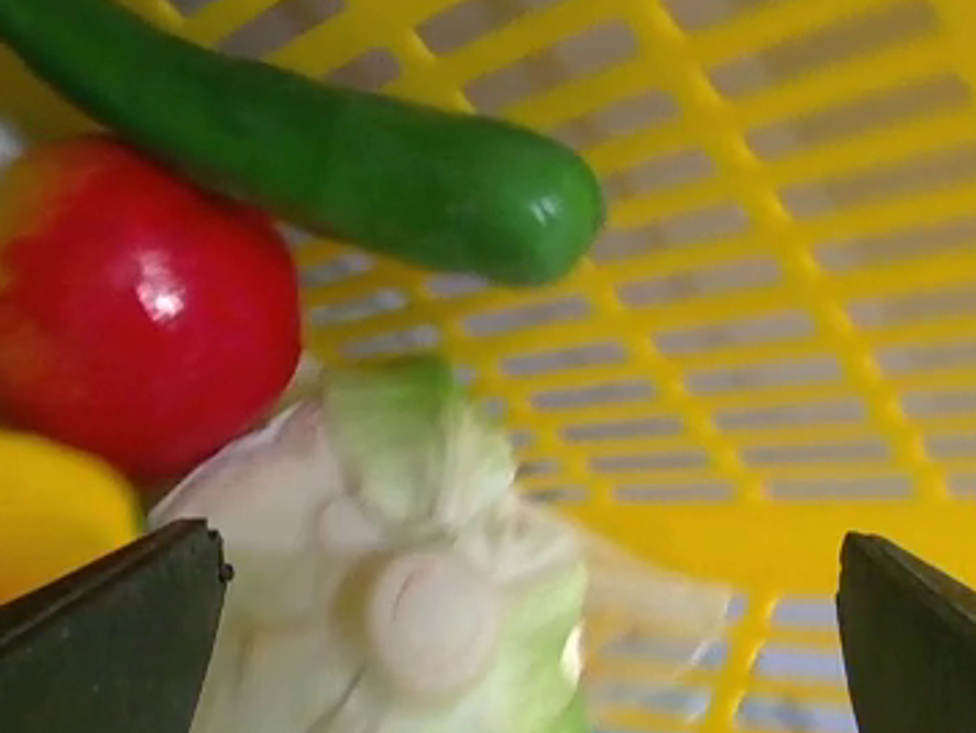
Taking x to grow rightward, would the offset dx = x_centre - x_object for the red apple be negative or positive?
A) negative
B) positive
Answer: B)
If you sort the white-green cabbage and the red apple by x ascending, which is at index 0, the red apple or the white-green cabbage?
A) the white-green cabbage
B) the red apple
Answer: B)
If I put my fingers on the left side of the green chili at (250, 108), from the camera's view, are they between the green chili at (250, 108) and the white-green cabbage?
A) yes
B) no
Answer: B)
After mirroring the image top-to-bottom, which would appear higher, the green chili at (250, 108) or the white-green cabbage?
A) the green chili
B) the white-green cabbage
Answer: B)
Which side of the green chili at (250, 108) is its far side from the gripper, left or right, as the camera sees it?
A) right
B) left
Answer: B)
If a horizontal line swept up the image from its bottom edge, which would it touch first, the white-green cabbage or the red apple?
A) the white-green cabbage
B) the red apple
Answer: A)
